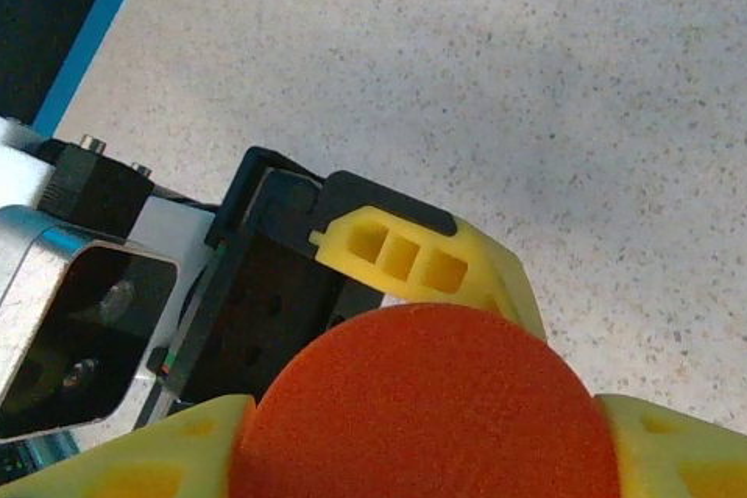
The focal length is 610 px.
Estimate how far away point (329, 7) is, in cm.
45.7
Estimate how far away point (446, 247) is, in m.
0.156
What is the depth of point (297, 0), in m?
0.478
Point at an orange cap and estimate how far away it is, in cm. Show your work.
Pixel: (426, 441)
Endpoints: (239, 438), (610, 438)
Size in pixels = 610 - 239 = 371 px
Actual size ~ 4.7 cm
Depth = focal length * actual size / size in pixels = 610 * 4.7 / 371 = 7.7 cm
